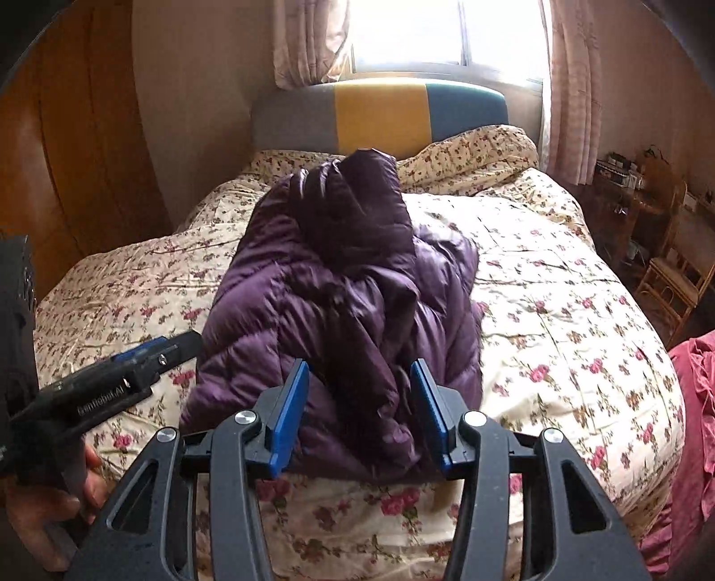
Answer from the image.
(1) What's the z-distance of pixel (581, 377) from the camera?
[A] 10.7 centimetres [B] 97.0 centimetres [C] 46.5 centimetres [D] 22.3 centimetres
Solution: [D] 22.3 centimetres
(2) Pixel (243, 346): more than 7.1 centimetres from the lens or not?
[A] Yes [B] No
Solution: [A] Yes
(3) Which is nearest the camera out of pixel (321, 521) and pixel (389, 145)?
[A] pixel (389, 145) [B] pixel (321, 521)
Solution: [B] pixel (321, 521)
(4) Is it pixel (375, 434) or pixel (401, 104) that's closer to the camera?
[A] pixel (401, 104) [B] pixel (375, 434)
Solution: [B] pixel (375, 434)
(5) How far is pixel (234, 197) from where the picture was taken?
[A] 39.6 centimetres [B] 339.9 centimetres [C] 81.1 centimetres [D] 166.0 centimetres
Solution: [C] 81.1 centimetres
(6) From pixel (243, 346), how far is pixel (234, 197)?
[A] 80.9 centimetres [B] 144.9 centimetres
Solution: [A] 80.9 centimetres
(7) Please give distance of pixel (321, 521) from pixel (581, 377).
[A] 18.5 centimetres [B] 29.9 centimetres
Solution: [B] 29.9 centimetres
